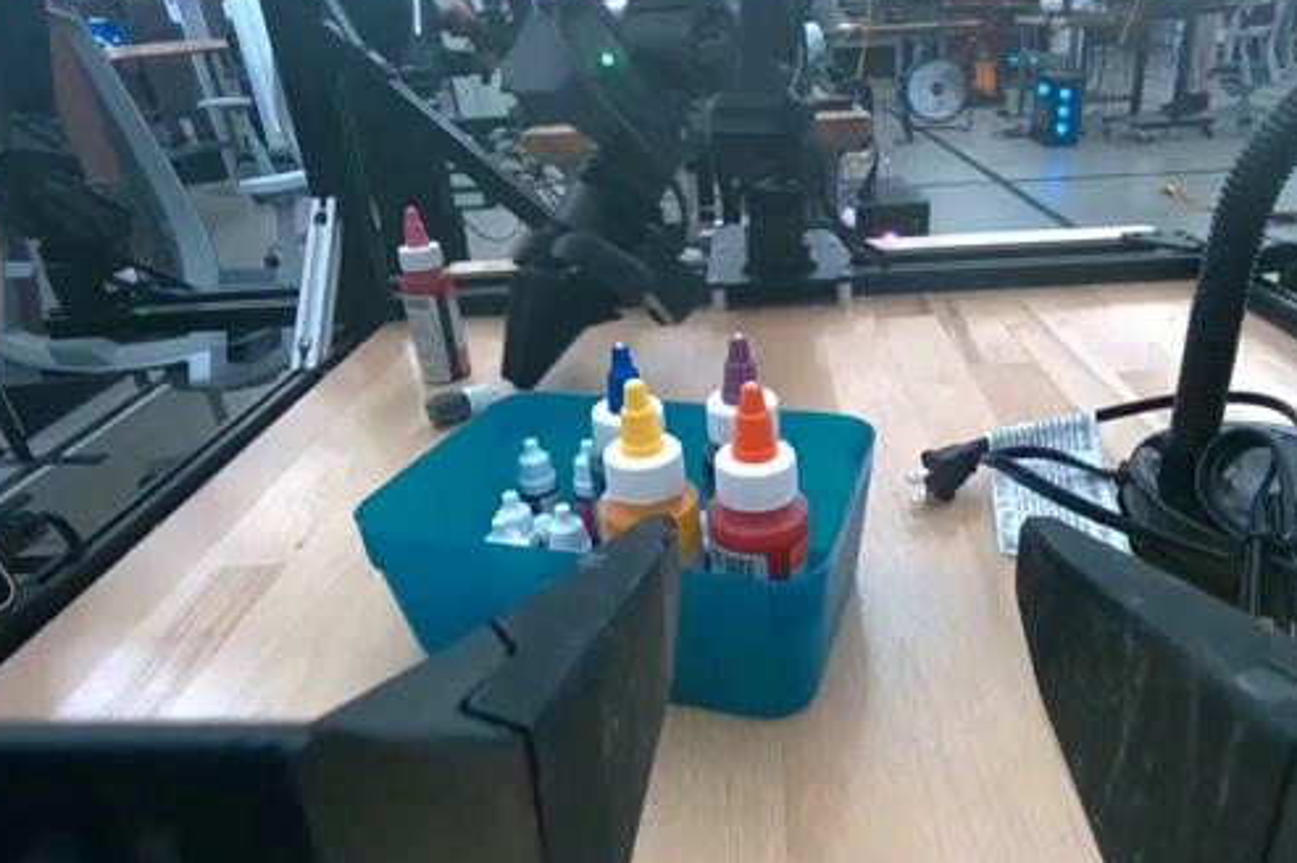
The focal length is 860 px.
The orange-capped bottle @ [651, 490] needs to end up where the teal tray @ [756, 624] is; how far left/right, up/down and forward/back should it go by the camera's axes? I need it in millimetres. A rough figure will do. right by 35, then down by 43, then back by 4
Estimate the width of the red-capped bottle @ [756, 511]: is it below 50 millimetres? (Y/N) Y.
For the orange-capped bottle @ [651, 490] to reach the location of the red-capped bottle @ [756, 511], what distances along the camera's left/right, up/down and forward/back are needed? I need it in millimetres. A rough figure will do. right by 35, then down by 6, then back by 11
